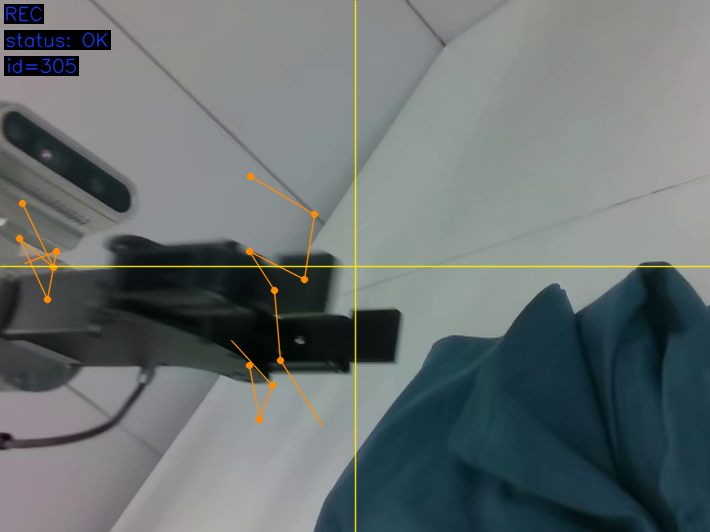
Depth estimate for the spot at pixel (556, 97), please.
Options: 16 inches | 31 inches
31 inches

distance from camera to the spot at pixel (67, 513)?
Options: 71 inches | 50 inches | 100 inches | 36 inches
36 inches

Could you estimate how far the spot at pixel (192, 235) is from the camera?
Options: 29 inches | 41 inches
41 inches

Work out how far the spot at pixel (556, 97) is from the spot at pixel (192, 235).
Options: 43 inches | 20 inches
20 inches

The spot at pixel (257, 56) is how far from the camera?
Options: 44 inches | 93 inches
44 inches

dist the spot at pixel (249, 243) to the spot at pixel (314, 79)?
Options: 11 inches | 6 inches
11 inches

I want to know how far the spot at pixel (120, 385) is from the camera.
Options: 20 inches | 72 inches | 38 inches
38 inches

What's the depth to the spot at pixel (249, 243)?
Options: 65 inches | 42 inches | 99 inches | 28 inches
42 inches

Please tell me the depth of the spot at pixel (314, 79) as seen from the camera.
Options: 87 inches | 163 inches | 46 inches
46 inches

